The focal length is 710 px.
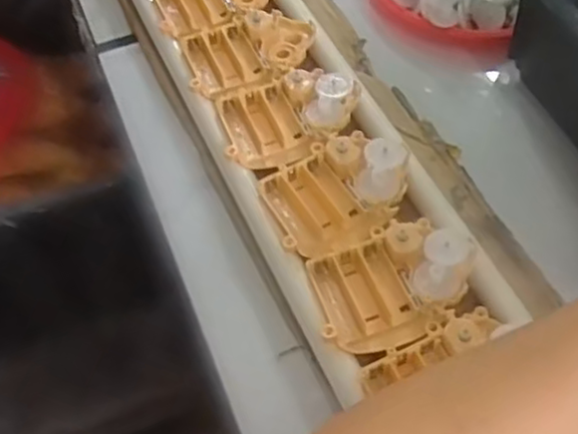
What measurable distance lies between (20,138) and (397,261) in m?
0.55

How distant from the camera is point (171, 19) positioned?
58.1 cm

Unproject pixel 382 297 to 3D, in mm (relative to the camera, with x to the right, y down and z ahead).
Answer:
(57, 48, 426)

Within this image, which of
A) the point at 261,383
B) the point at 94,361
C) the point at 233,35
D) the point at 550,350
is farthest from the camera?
the point at 94,361

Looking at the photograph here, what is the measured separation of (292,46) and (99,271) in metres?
0.34

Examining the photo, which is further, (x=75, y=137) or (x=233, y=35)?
(x=75, y=137)

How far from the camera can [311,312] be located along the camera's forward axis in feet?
1.39

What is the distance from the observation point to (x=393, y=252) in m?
0.44

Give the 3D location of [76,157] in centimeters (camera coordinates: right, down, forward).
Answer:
(-24.1, -6.9, 83.3)

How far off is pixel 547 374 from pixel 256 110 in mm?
308

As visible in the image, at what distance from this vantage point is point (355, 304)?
0.42 m

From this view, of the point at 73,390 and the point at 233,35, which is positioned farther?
the point at 73,390

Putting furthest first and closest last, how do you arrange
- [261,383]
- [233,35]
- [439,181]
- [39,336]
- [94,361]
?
1. [94,361]
2. [39,336]
3. [233,35]
4. [439,181]
5. [261,383]

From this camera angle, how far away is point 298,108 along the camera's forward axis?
513 mm

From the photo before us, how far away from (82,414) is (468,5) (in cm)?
66.6

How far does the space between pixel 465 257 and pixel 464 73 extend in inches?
8.29

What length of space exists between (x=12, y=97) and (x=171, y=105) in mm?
431

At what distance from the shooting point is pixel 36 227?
2.166 ft

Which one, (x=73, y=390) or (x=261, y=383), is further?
(x=73, y=390)

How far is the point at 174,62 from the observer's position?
1.837ft

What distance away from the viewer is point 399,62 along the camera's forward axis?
58.2 centimetres

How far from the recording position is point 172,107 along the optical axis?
0.55 meters

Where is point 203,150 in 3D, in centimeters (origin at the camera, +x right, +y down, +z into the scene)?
(-6.2, -4.9, 52.7)
